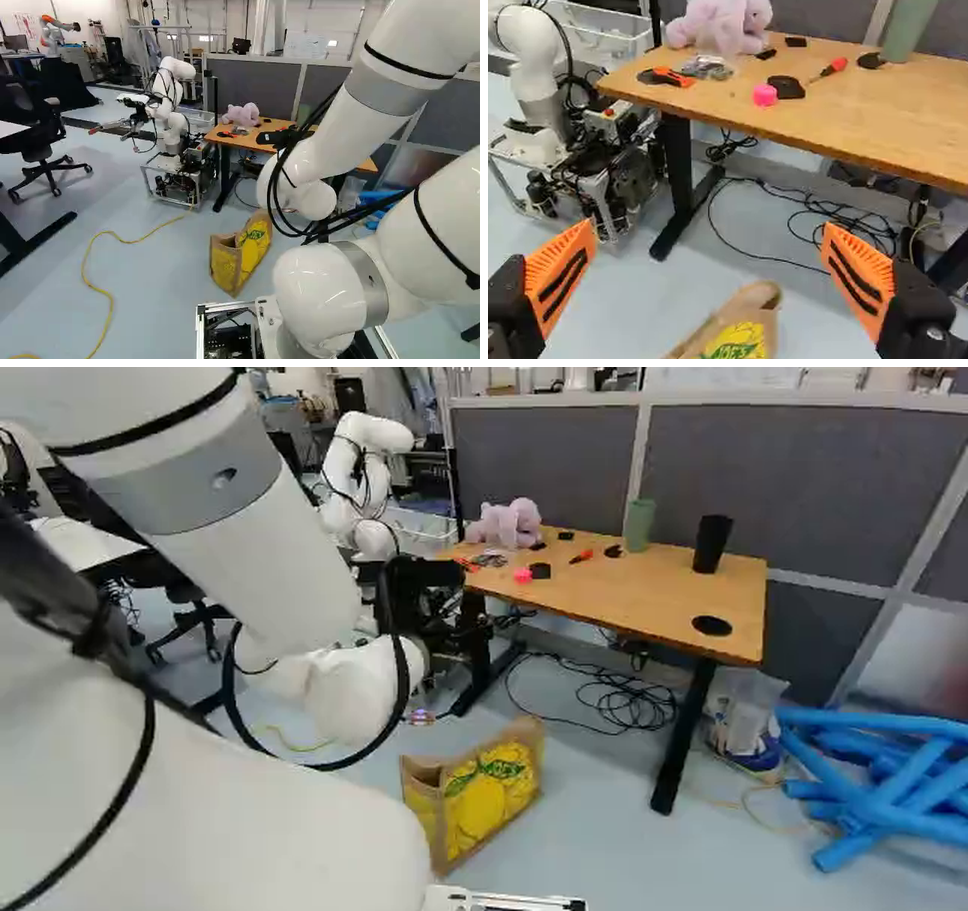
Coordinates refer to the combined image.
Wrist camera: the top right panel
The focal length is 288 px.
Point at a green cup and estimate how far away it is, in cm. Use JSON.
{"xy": [909, 27], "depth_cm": 71.5}
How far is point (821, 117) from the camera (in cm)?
56.9
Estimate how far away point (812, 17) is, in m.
0.946
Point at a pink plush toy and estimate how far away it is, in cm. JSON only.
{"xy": [722, 18], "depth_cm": 73.5}
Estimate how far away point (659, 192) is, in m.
1.393
